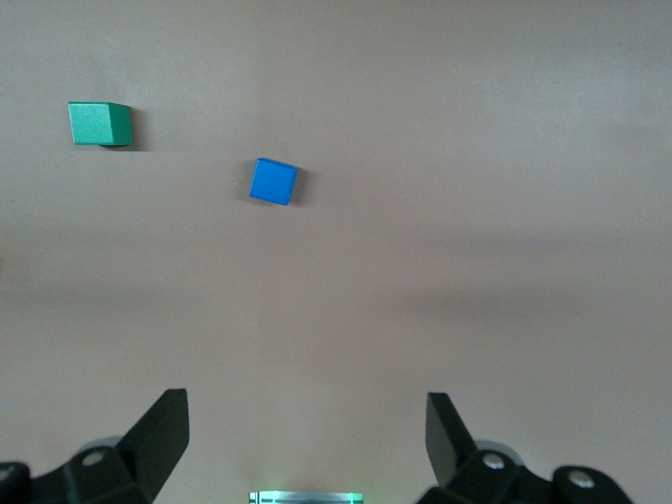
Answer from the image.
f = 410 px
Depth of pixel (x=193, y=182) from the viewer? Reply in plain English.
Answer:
Pixel (x=193, y=182) sits about 54.7 cm away.
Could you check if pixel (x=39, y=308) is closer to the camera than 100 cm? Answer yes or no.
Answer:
yes
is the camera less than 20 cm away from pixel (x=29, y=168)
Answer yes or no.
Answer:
no
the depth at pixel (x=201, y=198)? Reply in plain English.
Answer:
It's about 55.3 cm away.
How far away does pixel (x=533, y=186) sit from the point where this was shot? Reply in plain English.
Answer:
About 56.4 cm from the camera.
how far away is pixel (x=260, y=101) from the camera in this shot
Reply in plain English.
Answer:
The camera is 52.6 cm from pixel (x=260, y=101).
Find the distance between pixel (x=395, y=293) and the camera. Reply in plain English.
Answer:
59.3 cm, roughly.
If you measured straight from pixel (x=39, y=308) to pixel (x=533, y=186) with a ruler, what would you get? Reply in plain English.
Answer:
Approximately 72.4 cm.
